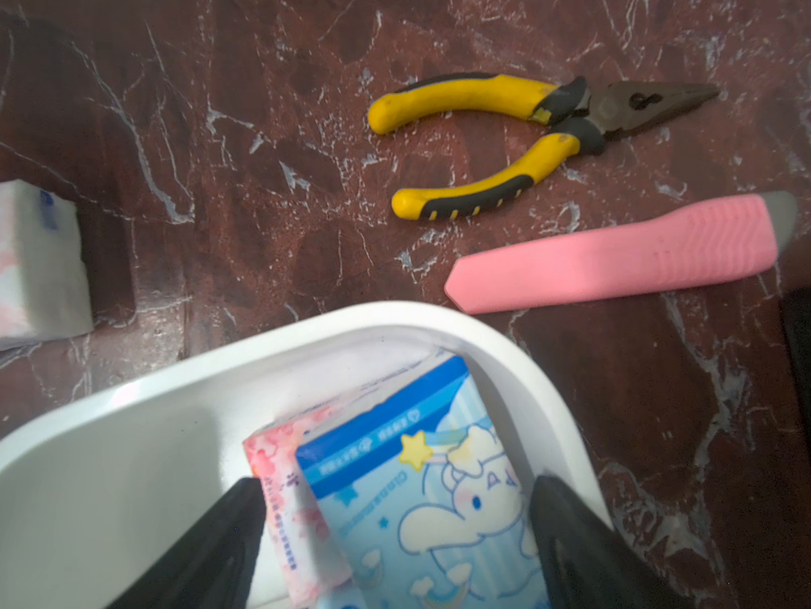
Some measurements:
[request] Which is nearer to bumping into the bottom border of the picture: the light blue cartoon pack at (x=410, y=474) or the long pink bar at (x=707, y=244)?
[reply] the light blue cartoon pack
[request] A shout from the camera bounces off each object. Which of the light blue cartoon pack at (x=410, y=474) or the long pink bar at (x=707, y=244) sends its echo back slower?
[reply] the long pink bar
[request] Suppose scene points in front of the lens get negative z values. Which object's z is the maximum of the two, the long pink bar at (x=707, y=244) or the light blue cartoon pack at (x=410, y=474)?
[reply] the light blue cartoon pack
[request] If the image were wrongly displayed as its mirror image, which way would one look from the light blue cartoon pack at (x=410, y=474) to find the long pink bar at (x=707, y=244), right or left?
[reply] left
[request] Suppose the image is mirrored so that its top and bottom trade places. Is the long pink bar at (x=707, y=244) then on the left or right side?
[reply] right
